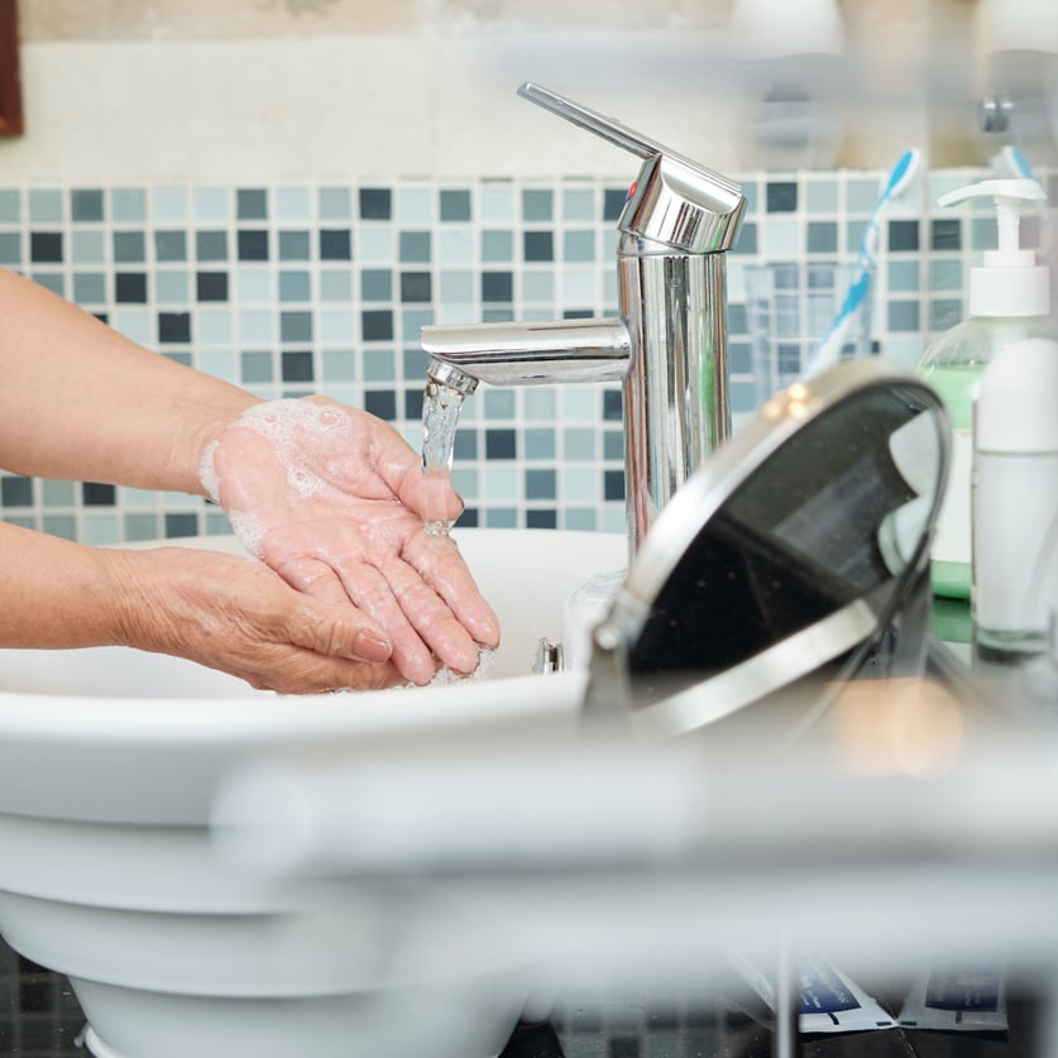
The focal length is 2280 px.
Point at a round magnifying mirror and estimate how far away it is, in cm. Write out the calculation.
Position in the image: (778, 554)
Opposite edges: (626, 716), (933, 392)
Size in the image = sqrt((933 - 626)**2 + (716 - 392)**2) = 446 px
Real size ~ 14.3 cm
Distance = focal length * real size / size in the image = 2280 * 14.3 / 446 = 73.1 cm
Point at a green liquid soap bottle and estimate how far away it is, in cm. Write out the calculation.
Position in the image: (971, 350)
Opposite edges: (937, 592), (1016, 180)
Size in the image = sqrt((1016 - 937)**2 + (592 - 180)**2) = 420 px
Real size ~ 19.1 cm
Distance = focal length * real size / size in the image = 2280 * 19.1 / 420 = 103.7 cm
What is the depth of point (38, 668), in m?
1.08
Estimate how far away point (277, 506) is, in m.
1.09
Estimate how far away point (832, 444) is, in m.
0.74
